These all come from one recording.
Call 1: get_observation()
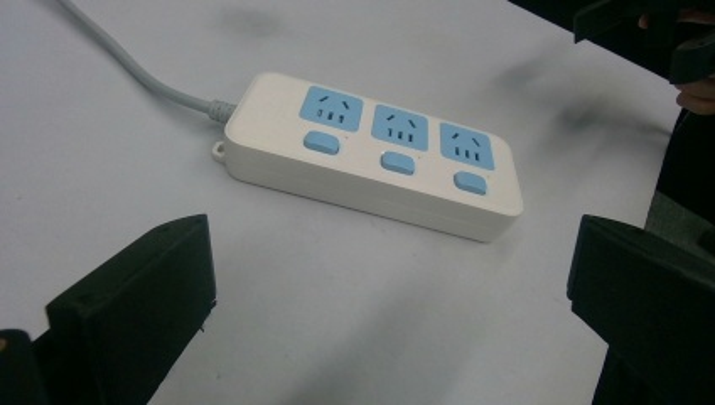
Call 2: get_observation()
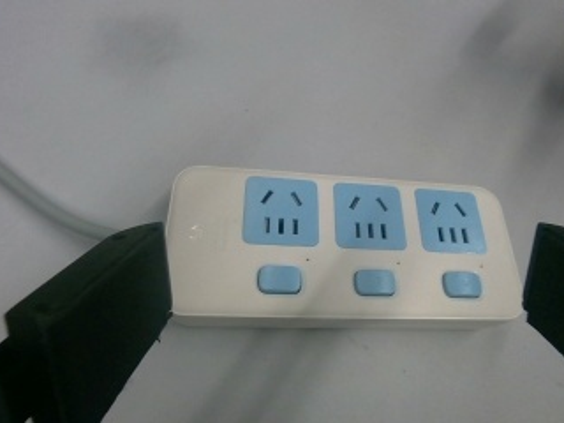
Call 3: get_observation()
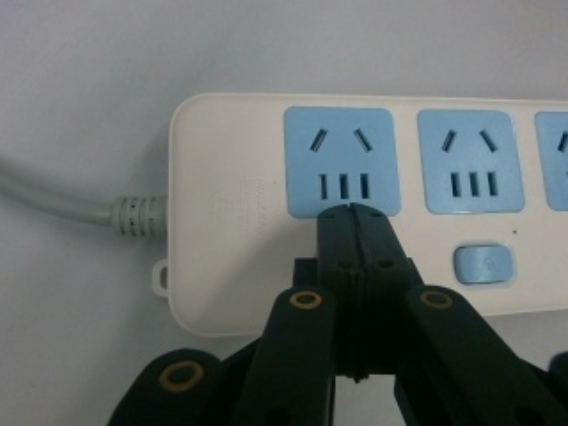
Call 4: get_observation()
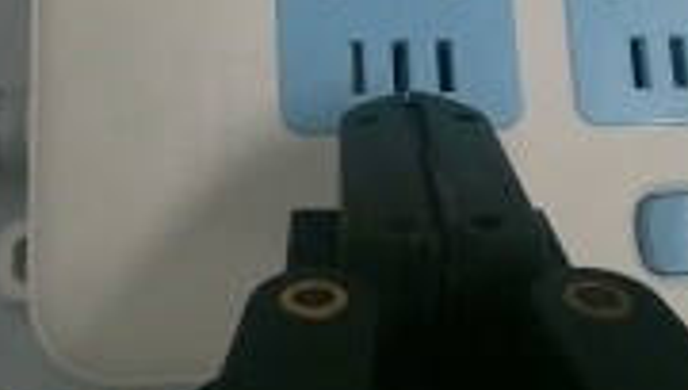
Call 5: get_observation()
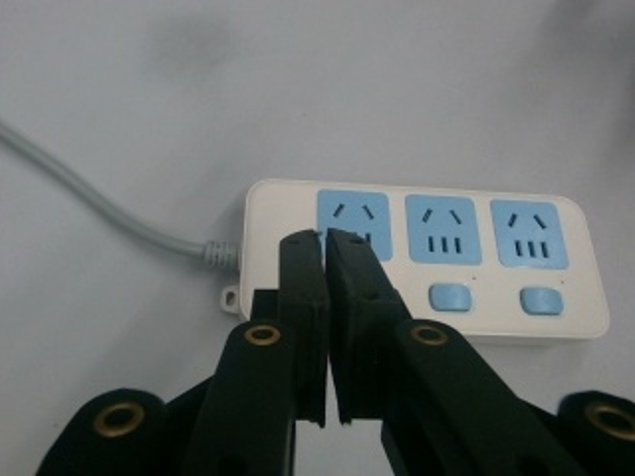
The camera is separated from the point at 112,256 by 0.21 m.
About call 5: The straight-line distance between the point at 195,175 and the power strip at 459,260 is 0.14 m.
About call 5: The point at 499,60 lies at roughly 0.29 m from the camera.
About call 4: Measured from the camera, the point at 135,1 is 0.11 m away.
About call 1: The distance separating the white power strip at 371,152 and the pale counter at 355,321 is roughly 0.09 m.
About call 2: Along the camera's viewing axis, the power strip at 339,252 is 0.17 m out.
